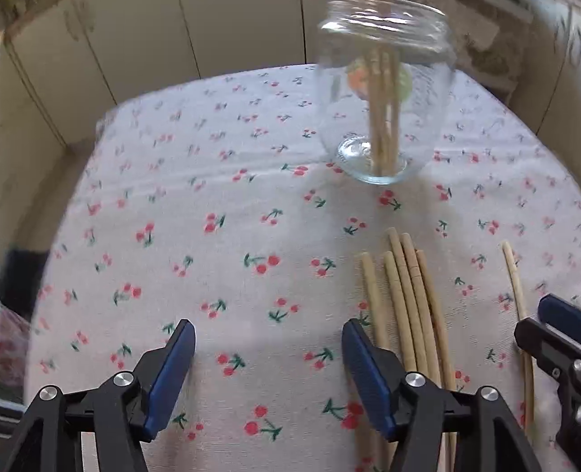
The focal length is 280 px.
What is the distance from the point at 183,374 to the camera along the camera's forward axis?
9.6cm

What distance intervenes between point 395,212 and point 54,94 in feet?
4.271

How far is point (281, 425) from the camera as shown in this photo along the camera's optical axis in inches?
3.90

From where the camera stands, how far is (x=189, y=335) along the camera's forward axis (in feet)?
0.362

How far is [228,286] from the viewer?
5.52 inches

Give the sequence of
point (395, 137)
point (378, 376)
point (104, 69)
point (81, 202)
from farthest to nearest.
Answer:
point (104, 69)
point (81, 202)
point (395, 137)
point (378, 376)

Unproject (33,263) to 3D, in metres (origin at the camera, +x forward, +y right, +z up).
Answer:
(0.497, -0.680, -0.061)

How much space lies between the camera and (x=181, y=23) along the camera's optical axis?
0.650 meters

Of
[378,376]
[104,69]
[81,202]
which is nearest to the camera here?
[378,376]

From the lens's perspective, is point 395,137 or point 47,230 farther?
point 47,230

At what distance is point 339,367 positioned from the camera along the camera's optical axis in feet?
0.377

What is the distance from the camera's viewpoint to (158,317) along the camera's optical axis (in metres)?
0.129

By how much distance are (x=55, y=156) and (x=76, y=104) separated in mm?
280

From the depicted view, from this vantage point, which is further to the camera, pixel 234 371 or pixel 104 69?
pixel 104 69

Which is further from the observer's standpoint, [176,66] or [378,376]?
[176,66]

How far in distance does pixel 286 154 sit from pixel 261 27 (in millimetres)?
797

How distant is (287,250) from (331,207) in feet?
0.134

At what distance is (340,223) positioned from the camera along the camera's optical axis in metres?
0.163

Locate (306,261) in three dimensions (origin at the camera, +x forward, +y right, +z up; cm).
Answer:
(14.9, 0.9, -1.4)

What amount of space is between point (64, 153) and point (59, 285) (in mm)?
1284

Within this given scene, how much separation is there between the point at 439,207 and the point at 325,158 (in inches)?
3.51

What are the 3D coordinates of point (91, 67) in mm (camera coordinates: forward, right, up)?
(688, -719, 654)

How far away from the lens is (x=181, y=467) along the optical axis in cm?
8.4
